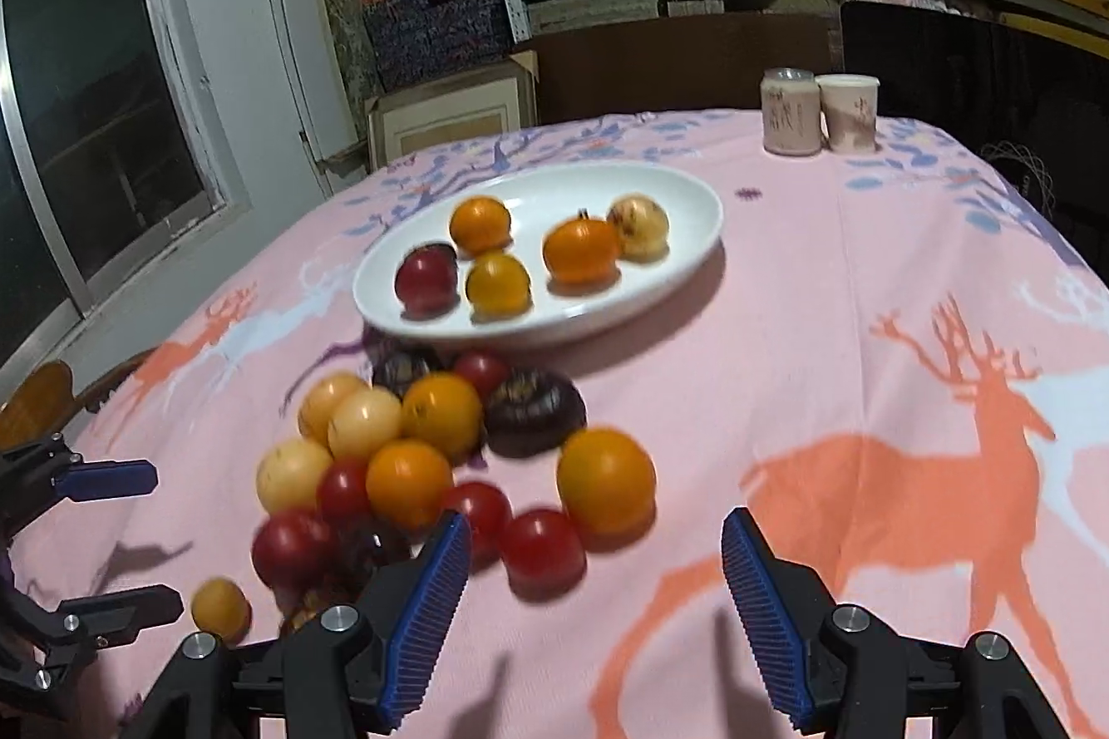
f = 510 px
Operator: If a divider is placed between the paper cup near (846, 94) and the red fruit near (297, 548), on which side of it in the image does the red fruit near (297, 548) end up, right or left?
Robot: Left.
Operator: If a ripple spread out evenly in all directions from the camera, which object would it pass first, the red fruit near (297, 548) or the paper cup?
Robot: The red fruit.
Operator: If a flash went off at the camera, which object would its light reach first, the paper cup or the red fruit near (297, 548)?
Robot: The red fruit.
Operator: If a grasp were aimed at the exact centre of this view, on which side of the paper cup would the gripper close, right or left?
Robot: Left.
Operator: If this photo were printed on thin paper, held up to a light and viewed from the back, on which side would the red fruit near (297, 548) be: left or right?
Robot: Right.
